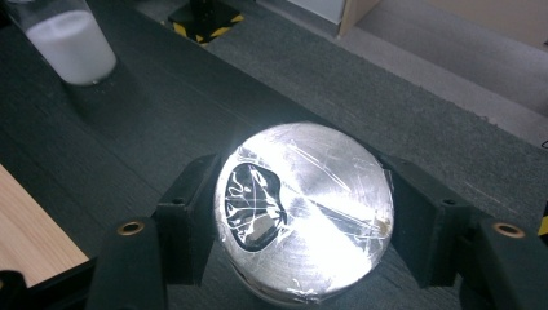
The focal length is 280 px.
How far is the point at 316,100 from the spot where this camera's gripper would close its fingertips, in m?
1.512

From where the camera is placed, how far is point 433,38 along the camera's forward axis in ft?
6.114

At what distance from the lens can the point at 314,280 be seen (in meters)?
0.075

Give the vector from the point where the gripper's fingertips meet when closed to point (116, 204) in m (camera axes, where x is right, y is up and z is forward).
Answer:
(-0.162, -0.042, 0.161)

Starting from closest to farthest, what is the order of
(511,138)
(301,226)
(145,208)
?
1. (301,226)
2. (145,208)
3. (511,138)

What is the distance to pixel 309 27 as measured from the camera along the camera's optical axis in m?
1.897

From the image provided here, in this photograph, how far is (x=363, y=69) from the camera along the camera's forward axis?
171.2 cm

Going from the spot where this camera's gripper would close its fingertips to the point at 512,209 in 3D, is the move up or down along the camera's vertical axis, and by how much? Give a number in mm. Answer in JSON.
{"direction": "down", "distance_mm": 240}

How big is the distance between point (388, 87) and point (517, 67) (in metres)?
0.868

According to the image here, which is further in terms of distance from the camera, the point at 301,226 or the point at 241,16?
the point at 241,16

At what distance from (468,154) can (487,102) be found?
16.33 inches

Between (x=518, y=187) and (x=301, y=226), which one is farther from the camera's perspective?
(x=518, y=187)

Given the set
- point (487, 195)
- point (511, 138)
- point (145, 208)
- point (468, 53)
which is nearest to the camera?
point (145, 208)

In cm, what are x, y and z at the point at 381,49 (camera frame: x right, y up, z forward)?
(69.3, 67.4, 179.3)

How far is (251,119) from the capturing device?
327 millimetres

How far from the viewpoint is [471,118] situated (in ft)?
5.010

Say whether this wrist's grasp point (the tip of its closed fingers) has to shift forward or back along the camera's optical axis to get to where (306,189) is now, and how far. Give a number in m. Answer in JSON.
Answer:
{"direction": "back", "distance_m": 0.028}

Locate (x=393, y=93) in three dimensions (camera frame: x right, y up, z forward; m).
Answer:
(0.689, 0.353, 1.612)

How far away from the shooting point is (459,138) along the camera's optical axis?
1.454 metres

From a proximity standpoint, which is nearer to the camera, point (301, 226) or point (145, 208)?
point (301, 226)

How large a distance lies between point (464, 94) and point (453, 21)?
721 mm

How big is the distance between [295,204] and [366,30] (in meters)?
2.092

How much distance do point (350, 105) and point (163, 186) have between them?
1419 millimetres

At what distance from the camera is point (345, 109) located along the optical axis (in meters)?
1.545

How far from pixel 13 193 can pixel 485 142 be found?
72.55 inches

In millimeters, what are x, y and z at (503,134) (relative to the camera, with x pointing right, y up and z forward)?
(1213, 106, 1472)

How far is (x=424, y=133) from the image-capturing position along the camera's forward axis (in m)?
1.467
